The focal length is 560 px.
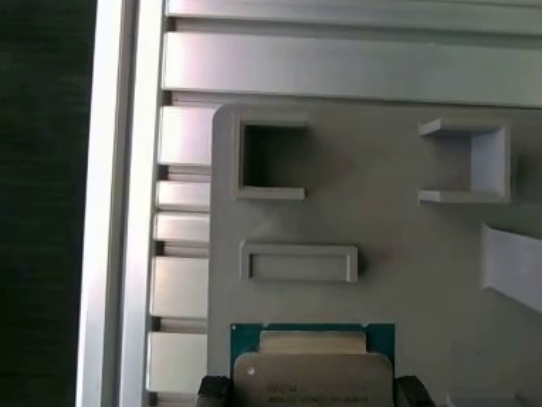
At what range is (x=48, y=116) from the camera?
113.9 centimetres

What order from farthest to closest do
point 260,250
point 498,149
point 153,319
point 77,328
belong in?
point 77,328, point 153,319, point 260,250, point 498,149

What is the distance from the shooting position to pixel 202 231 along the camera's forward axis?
0.30 meters

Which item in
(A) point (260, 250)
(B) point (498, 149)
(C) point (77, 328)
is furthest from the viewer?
(C) point (77, 328)

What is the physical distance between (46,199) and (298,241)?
975 mm

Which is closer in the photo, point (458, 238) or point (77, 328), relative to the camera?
point (458, 238)

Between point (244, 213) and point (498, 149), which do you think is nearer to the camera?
point (498, 149)

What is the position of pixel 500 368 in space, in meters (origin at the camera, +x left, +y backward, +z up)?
(-0.119, -0.293, -0.085)

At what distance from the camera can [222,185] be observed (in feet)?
0.96

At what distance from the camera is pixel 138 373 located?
1.002 ft

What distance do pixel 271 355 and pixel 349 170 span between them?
0.518 ft

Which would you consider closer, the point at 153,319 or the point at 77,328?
the point at 153,319

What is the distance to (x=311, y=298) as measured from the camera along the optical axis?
29.3 cm

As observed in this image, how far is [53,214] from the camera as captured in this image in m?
1.15

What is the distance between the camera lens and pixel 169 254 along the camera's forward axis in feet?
1.00

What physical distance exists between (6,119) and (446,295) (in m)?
1.08

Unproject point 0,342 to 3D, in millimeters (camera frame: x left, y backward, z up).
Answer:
(541, -1164, -277)

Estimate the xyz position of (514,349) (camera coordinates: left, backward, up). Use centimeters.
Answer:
(-12.7, -29.3, -7.6)

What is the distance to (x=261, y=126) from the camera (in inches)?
10.31

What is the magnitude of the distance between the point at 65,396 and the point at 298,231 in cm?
103.5

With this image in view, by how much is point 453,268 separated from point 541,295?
6.5 cm

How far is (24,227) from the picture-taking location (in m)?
1.15

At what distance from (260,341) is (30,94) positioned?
112.5cm
